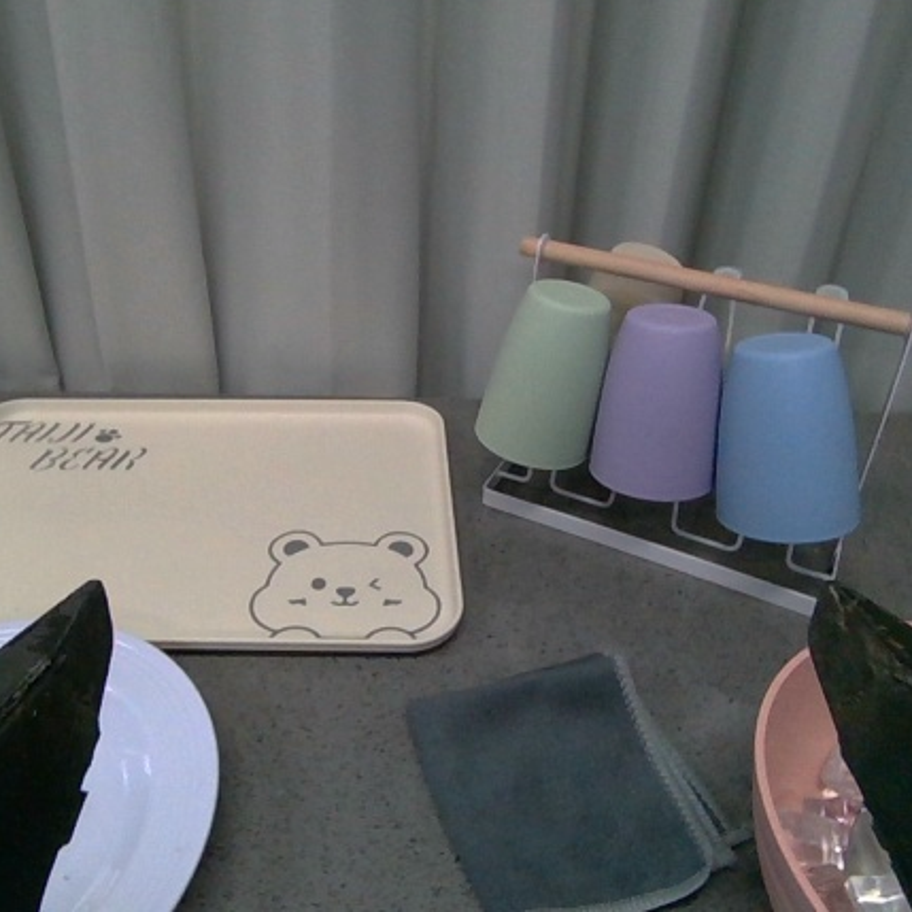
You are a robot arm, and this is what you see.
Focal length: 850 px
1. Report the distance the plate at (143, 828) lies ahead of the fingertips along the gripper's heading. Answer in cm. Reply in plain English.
For the fingertips to be even with the plate at (143, 828), the arm must advance 15 cm.
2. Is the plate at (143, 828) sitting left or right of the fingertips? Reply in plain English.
Compared with the jaws, the plate at (143, 828) is off to the left.
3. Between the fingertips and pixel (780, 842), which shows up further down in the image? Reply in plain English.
Pixel (780, 842) is further down in the image.
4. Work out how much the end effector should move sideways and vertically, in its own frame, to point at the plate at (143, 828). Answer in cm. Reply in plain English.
In gripper coordinates, pointing the fingers straight at the plate at (143, 828) calls for a shift of 11 cm to the left and 27 cm down.
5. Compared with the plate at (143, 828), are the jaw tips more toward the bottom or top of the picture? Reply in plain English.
The jaw tips are nearer the top of the picture than the plate at (143, 828).
